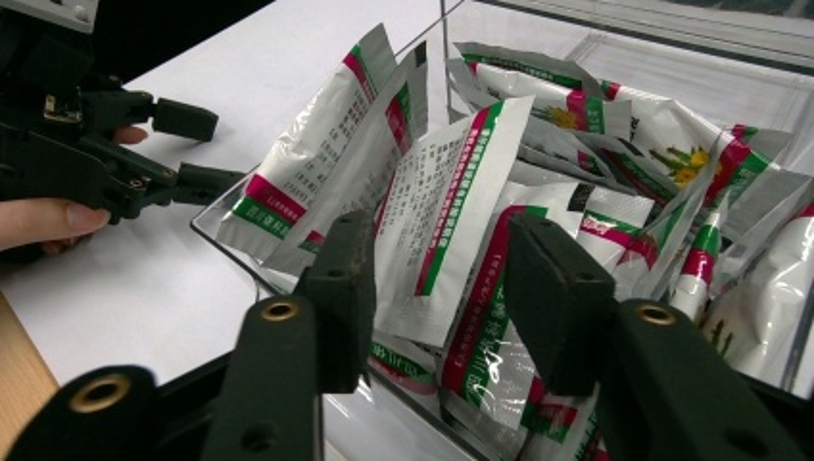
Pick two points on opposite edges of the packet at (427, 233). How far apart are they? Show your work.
Physical size ≈ 6.4 cm
Edge pixels: (390, 333), (472, 116)
Size in pixels = sqrt((472 - 390)^2 + (333 - 116)^2) = 232 px
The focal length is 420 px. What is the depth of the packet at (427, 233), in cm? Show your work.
Depth = focal length * physical size / size in pixels = 420 * 6.4 / 232 = 11.6 cm
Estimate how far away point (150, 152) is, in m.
0.320
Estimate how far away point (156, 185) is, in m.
0.229
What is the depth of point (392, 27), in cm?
39.2
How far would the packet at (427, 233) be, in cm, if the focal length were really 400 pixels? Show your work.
Depth = focal length * physical size / size in pixels = 400 * 6.4 / 232 = 11.0 cm
